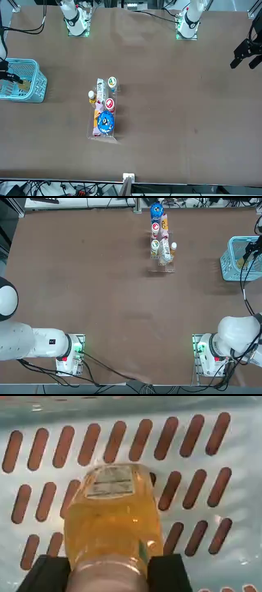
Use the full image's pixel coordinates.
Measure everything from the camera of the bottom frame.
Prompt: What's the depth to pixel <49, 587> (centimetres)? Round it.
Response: The depth of pixel <49, 587> is 12cm.

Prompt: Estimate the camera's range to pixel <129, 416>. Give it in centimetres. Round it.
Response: The image puts pixel <129, 416> at a depth of 27cm.

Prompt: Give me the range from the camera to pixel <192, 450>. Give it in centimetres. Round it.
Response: The camera is separated from pixel <192, 450> by 28cm.

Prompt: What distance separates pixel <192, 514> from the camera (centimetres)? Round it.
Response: Along the camera's viewing axis, pixel <192, 514> is 30cm out.

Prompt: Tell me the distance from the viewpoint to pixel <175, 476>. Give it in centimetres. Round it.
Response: Pixel <175, 476> appears at a camera distance of 29cm.

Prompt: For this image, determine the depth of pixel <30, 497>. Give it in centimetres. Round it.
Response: The depth of pixel <30, 497> is 29cm.

